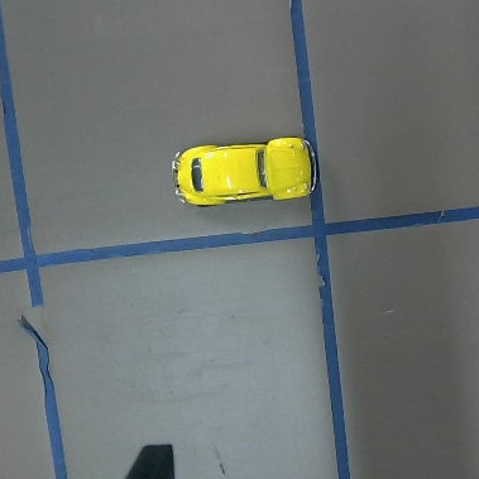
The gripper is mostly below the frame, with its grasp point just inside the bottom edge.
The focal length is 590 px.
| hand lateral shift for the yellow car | left: 3.5cm |
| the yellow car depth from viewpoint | 45.1cm |
